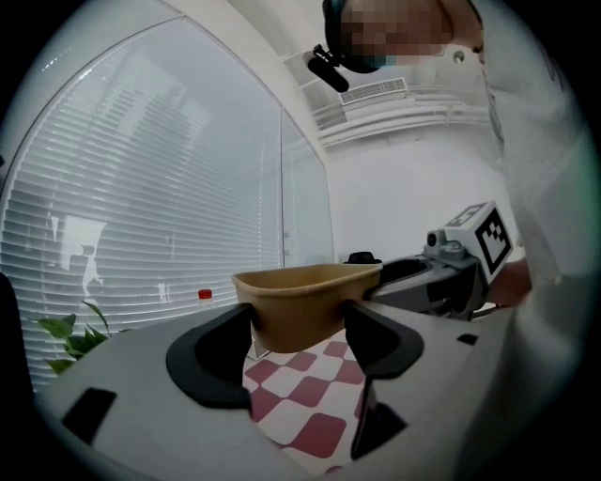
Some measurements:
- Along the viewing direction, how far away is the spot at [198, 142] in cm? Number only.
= 39.3
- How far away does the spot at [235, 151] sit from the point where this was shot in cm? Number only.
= 54.9
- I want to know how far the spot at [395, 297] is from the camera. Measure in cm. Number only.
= 10.3
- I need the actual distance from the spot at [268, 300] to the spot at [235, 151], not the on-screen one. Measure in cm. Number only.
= 69.0
